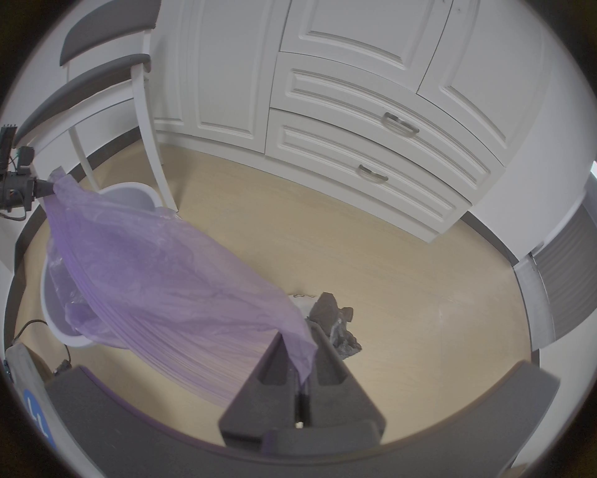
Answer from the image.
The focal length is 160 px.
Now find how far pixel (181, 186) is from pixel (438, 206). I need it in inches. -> Approximately 37.8 inches
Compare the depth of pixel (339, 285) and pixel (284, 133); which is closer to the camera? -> Pixel (339, 285)
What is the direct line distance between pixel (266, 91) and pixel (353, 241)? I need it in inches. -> Approximately 22.4 inches
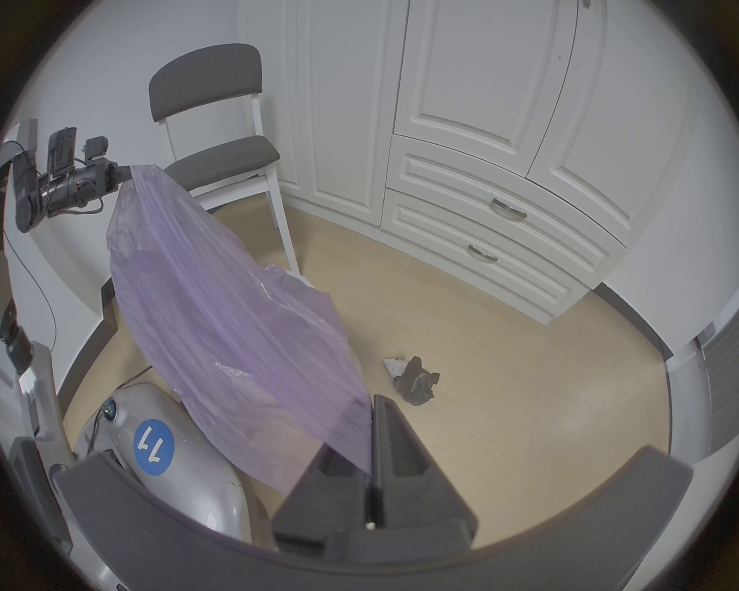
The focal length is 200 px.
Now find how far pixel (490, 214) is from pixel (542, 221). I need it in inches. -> Approximately 6.2 inches
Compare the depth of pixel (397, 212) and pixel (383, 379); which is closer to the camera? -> Pixel (383, 379)
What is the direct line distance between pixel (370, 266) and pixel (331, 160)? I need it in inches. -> Approximately 17.5 inches
